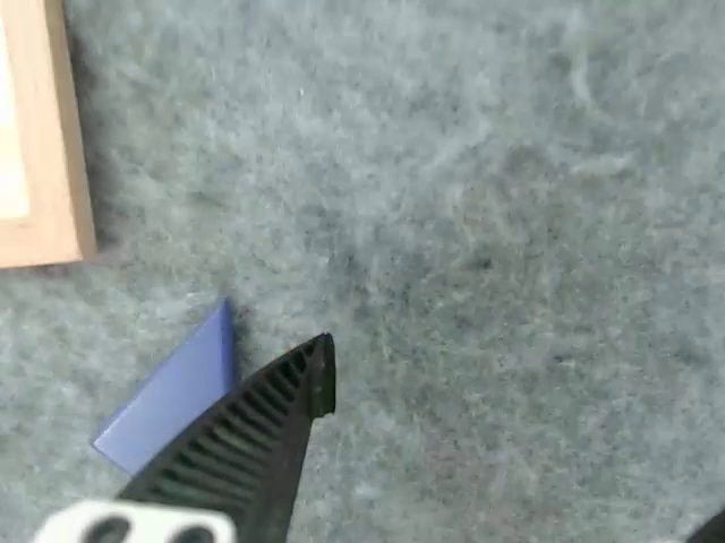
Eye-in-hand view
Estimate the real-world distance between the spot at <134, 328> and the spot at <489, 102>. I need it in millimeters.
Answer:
111 mm.
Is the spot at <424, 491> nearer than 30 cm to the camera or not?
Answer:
Yes.
